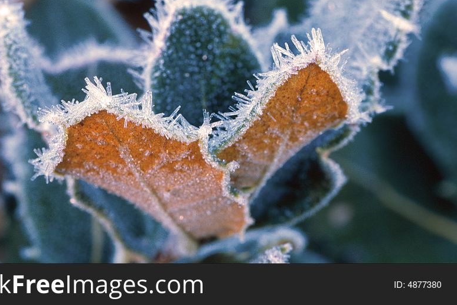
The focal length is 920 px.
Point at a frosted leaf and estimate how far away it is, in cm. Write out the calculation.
Position in the image: (145, 163)
Edges: (46, 110), (250, 221)
Span in the image = sqrt((250 - 46)^2 + (221 - 110)^2) = 232 px
Actual span ≈ 2.8 cm
Distance from the camera = focal length * actual span / span in the image = 920 * 2.8 / 232 = 11.1 cm
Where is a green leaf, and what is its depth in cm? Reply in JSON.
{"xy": [198, 53], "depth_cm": 12.0}
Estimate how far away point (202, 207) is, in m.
0.118
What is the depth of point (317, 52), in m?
0.103
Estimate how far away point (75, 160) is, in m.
0.109
